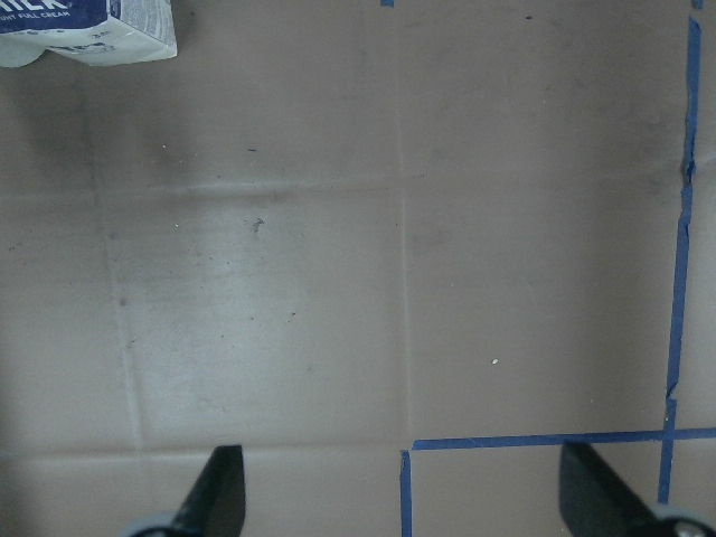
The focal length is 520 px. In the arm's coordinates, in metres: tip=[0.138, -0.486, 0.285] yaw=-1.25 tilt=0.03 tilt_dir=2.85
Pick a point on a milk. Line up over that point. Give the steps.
Milk: at (90, 28)
Going straight down, the gripper lands at: (383, 292)
Gap right in the image ≈ -0.176 m
Gap up in the image ≈ 0.186 m
Image right, in the arm's axes = (cos(yaw), sin(yaw)) = (cos(-1.25), sin(-1.25)) = (0.315, -0.949)
Image up, in the arm's axes = (-sin(yaw), cos(yaw)) = (0.949, 0.315)
Move = gap right × image right + gap up × image up = -0.176 × (0.315, -0.949) + 0.186 × (0.949, 0.315) = (0.121, 0.226) m
New position = tip + move = (0.138, -0.486) + (0.121, 0.226) = (0.259, -0.260) m
Distance to move = √(0.121² + 0.226²) = 0.256 m
Lined up already (within 0.02 m)? 0.256 ≥ 0.02, so no
